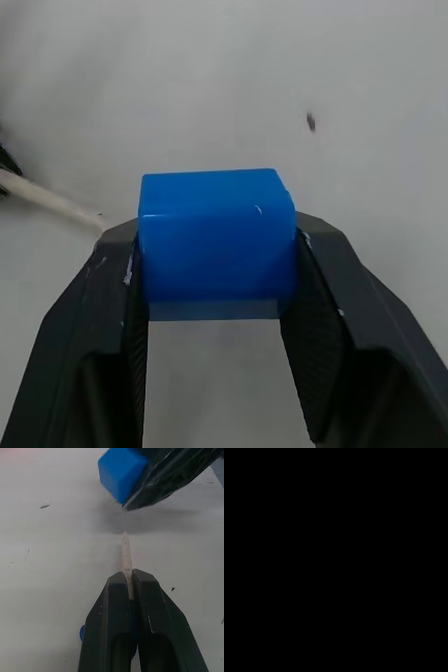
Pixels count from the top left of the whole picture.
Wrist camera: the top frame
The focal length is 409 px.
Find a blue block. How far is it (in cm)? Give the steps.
Pixel: (215, 227)
Edges: (139, 247), (295, 242)
Size in the image = sqrt((295 - 139)^2 + (247 - 242)^2) = 156 px
Physical size: about 2.9 cm
Depth = focal length * physical size / size in the image = 409 * 2.9 / 156 = 7.6 cm
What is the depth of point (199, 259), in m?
0.08
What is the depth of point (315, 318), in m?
0.07
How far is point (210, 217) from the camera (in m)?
0.07
